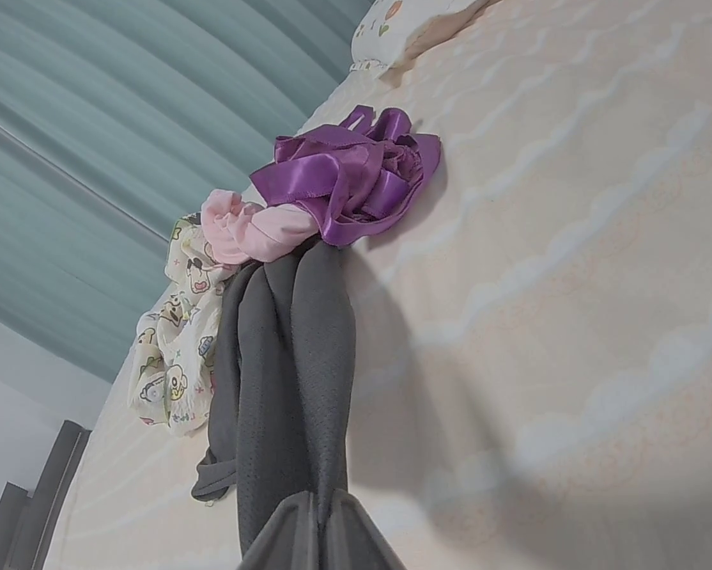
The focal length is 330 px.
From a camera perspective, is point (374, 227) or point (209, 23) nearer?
point (374, 227)

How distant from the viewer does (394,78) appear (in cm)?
52.5

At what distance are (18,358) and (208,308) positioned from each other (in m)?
2.876

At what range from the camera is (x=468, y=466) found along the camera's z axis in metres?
0.118

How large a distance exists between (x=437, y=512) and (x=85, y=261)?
2301 millimetres

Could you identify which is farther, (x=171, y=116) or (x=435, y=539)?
(x=171, y=116)

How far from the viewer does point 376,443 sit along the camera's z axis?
0.156m

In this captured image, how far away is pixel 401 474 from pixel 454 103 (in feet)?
1.110

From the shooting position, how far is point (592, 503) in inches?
3.19

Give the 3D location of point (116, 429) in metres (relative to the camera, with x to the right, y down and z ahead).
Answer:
(-0.588, 0.349, 0.639)

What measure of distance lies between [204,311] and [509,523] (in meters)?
0.298

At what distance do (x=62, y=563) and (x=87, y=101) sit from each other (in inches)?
71.25

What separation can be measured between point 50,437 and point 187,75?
2.736 meters

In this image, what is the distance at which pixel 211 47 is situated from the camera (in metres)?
1.178

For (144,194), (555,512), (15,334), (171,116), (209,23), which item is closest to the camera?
(555,512)

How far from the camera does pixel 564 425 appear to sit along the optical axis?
104 mm

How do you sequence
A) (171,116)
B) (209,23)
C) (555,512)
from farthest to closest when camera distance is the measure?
1. (171,116)
2. (209,23)
3. (555,512)

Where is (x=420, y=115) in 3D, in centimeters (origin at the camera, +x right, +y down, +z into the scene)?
(7.6, -19.3, 36.3)

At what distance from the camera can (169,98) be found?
1262 mm

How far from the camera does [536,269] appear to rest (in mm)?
154

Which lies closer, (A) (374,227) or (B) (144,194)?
(A) (374,227)

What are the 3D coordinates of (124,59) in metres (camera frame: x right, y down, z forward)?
(-0.974, -1.040, 1.107)

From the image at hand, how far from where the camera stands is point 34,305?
1.746 metres
